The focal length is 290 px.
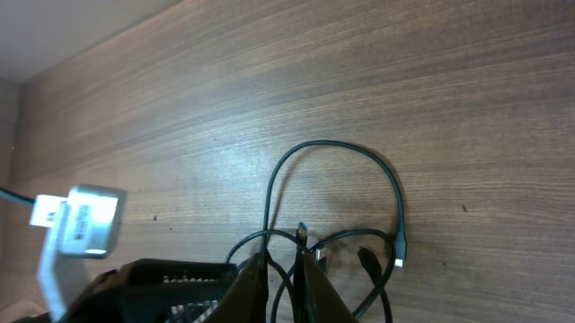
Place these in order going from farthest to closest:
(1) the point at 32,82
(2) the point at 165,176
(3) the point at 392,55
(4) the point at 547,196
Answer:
(1) the point at 32,82, (2) the point at 165,176, (3) the point at 392,55, (4) the point at 547,196

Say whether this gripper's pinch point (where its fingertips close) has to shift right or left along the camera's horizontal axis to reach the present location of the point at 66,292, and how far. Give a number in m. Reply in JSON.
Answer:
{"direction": "left", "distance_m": 0.126}

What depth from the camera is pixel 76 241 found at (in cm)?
16.6

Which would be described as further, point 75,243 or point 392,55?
point 392,55

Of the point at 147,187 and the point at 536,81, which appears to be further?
the point at 147,187

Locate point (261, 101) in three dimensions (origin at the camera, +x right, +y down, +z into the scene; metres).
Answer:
(-0.031, -0.081, 0.401)

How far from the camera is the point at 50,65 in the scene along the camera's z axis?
71.1 cm

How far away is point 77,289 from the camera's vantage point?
17.5cm

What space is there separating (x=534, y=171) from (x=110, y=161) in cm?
63.0

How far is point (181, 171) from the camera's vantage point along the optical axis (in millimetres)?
459

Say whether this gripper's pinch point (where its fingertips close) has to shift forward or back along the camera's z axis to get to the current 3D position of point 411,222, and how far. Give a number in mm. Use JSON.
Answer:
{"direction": "forward", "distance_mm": 199}

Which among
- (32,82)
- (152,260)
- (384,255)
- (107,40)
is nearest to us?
(152,260)

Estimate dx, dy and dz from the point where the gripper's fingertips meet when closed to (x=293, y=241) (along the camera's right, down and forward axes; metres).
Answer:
(0.011, 0.063, 0.258)

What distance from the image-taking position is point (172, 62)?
1.647 feet

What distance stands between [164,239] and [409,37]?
0.44m

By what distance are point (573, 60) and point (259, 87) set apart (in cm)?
32.5

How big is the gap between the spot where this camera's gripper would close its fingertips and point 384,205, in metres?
0.24

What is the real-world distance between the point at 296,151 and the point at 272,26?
0.604ft

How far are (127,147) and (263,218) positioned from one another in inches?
12.63

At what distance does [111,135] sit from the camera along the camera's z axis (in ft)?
1.84

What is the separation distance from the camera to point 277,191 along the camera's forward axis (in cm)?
37.3

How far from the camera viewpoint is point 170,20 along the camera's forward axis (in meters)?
0.52

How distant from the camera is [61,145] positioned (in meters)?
0.65

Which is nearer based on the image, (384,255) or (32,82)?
(384,255)

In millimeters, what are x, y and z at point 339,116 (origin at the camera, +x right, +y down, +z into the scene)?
(64, -53, 345)

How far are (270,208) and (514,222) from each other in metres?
0.25

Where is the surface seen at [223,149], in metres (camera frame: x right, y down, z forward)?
(-0.089, -0.017, 0.423)
